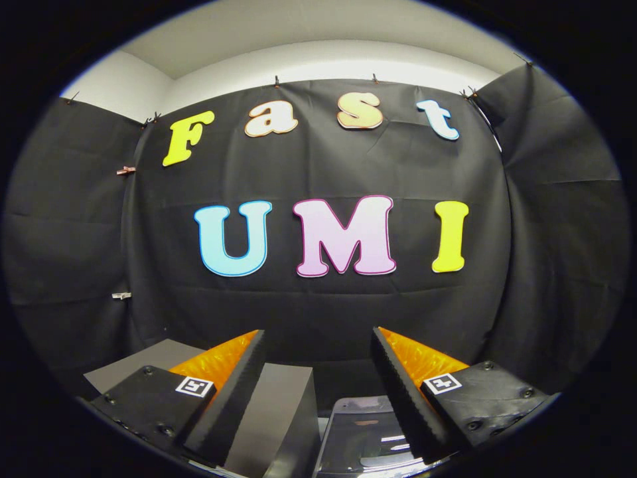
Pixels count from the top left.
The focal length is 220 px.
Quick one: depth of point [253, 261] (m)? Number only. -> 0.779
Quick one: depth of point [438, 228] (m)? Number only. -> 0.752
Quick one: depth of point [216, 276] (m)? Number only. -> 0.786
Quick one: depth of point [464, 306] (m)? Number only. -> 0.742
